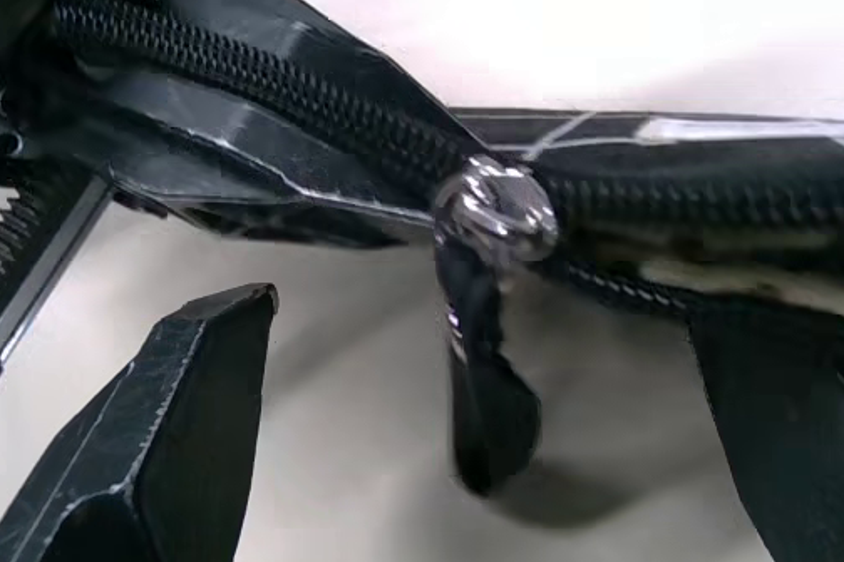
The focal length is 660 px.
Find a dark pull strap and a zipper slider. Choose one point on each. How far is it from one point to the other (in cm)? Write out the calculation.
Dark pull strap: at (489, 408), depth ≈ 8.9 cm
Zipper slider: at (489, 211), depth ≈ 6.8 cm
Difference across the image ≈ 2.6 cm
Depth difference = 8.9 − 6.8 = 2.1 cm
Straight-line distance = √(difference across the image² + depth difference²) = √(2.6² + 2.1²) = 3.3 cm
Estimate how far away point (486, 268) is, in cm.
7.1
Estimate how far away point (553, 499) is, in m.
0.121
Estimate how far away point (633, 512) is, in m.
0.115
